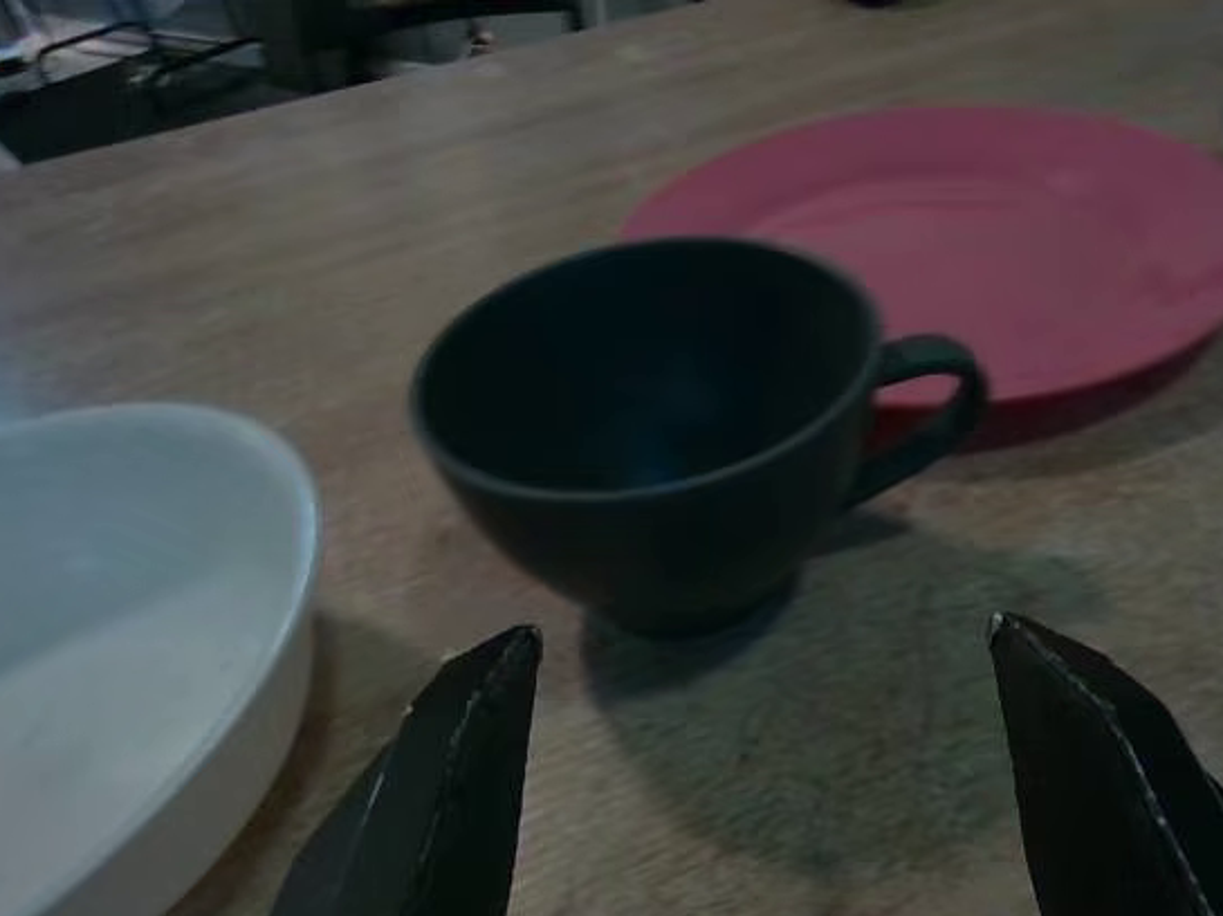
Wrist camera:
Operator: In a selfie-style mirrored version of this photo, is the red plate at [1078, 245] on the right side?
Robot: no
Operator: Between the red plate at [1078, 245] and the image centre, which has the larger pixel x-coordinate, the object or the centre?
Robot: the object
